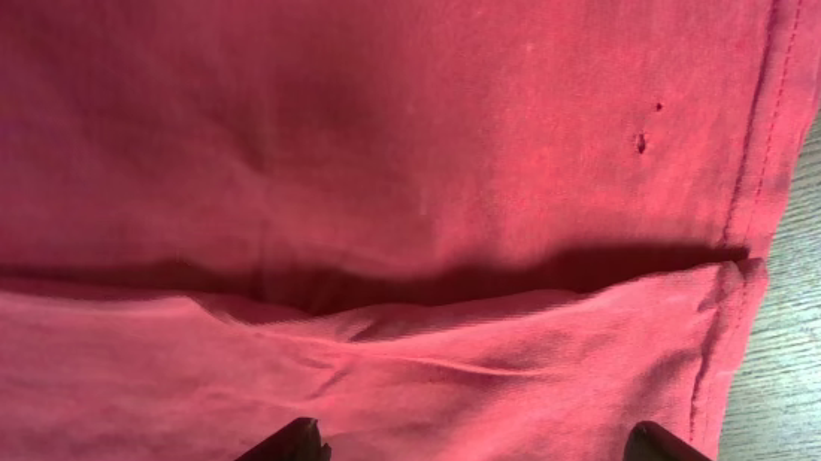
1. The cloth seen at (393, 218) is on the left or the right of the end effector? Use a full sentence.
To reach the cloth seen at (393, 218), the hand has to go left.
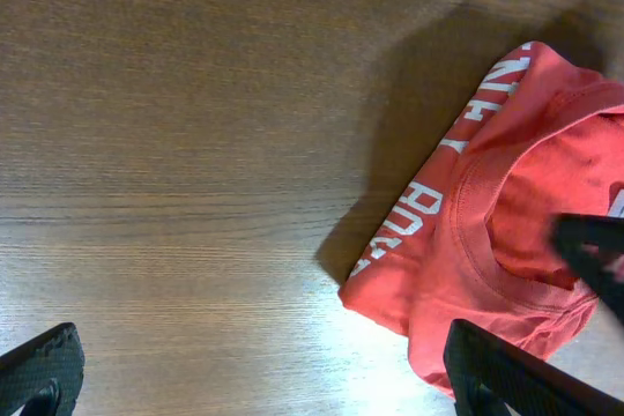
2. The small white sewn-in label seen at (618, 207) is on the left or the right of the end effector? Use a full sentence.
To reach the small white sewn-in label seen at (618, 207), the hand has to go right.
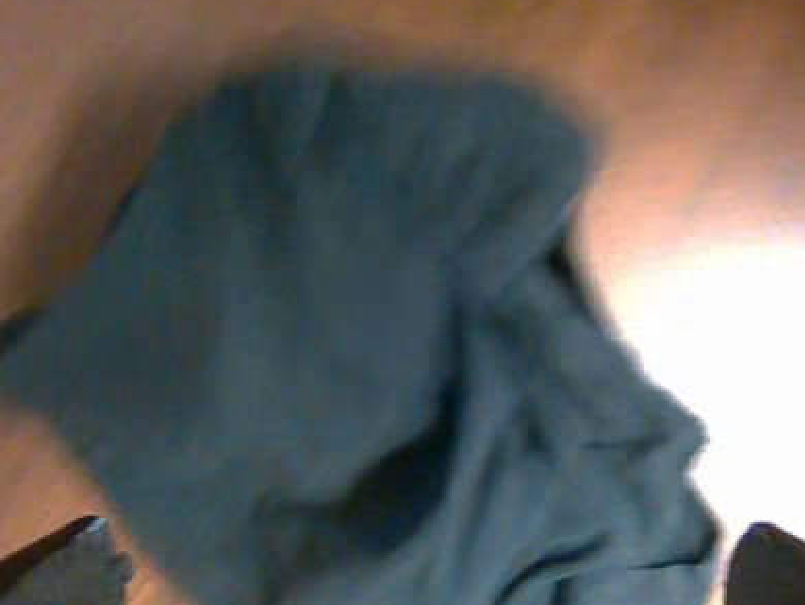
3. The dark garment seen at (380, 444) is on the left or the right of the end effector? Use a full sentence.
To reach the dark garment seen at (380, 444), the hand has to go left.
